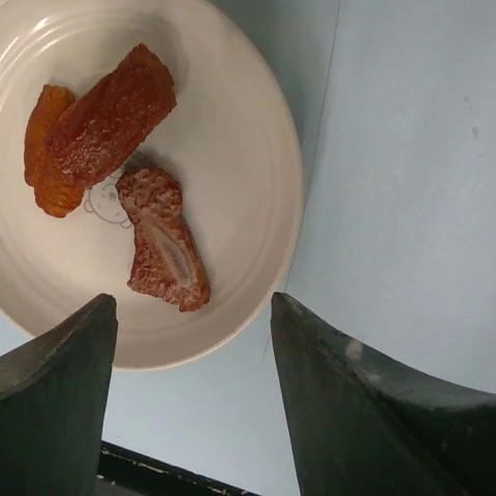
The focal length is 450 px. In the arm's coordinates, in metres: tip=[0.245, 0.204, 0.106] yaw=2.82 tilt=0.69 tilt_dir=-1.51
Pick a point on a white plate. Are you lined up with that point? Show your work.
White plate: pixel (43, 260)
Going straight down, the gripper lands at: (245, 241)
Gap right in the image ~ -0.123 m
Gap up in the image ~ -0.020 m
Image right, in the arm's axes = (cos(yaw), sin(yaw)) = (cos(2.82), sin(2.82)) = (-0.949, 0.316)
Image up, in the arm's axes = (-sin(yaw), cos(yaw)) = (-0.316, -0.949)
Move = gap right * image right + gap up * image up = -0.123 * (-0.949, 0.316) + (-0.020) * (-0.316, -0.949) = (0.123, -0.020) m
Target = tip + move = (0.245, 0.204) + (0.123, -0.020) = (0.368, 0.184) m
Length of the move = sqrt(0.123**2 + (-0.020)**2) = 0.125 m
Lined up (within 0.02 m)? 0.125 >= 0.02, so no
